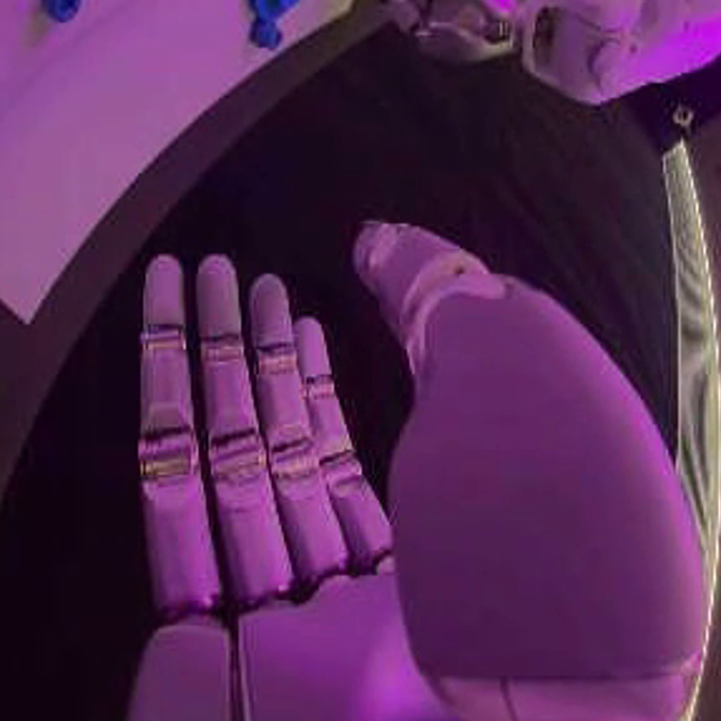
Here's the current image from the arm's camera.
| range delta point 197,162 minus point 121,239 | 50 millimetres |
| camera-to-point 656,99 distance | 1762 millimetres |
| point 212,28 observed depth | 178 millimetres |
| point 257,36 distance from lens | 215 millimetres |
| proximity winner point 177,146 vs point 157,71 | point 157,71 |
